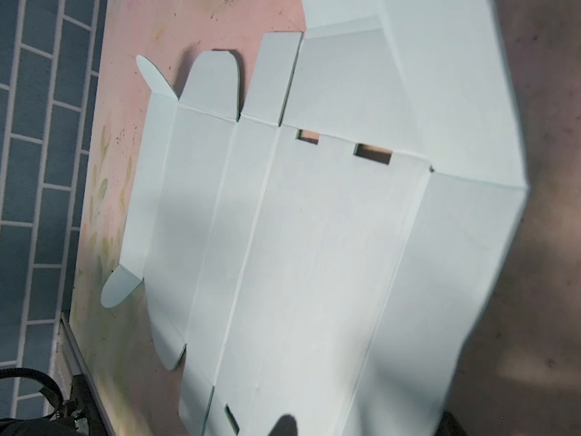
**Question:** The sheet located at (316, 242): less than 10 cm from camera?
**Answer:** No.

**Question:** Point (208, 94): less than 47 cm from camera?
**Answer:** Yes.

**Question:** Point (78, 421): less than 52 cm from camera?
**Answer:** Yes.

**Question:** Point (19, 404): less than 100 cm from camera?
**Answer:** Yes.

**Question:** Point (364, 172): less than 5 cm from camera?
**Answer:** No.

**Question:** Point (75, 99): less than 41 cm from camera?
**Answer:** No.

